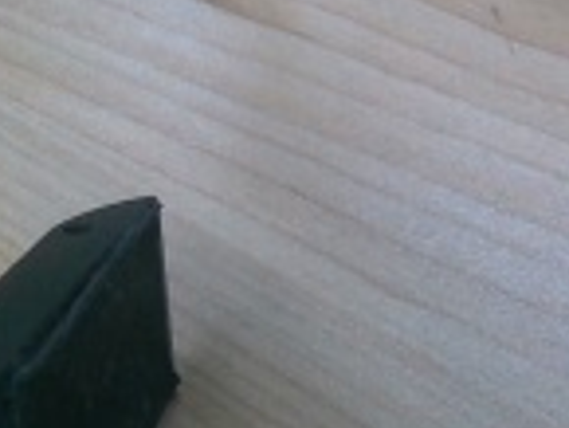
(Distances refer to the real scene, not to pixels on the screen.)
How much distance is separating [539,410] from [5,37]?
0.095m

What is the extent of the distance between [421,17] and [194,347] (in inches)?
2.36

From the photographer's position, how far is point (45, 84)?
130 mm

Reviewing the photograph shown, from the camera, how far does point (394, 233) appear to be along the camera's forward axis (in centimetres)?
11.2

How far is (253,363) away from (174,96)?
4.3 cm

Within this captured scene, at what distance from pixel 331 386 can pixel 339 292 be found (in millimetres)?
12

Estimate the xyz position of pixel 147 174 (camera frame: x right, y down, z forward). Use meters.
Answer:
(-0.018, -0.005, 0.121)

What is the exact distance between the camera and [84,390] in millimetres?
71

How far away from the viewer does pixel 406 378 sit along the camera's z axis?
103mm

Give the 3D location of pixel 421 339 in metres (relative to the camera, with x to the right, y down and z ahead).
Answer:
(0.017, 0.016, 0.105)

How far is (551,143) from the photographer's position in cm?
11.6

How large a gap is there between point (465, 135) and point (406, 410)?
40mm

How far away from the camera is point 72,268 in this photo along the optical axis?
0.250 feet

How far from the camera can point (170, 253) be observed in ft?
0.378

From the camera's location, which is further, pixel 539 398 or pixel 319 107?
pixel 319 107

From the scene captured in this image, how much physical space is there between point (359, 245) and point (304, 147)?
0.056 ft

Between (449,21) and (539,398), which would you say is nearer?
(539,398)

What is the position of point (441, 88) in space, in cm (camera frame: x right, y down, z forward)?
(2.3, -1.8, 12.2)

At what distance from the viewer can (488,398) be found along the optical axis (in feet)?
0.329

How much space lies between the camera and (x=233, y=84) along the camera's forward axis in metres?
0.127

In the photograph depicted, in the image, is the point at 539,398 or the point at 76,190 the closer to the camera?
the point at 539,398
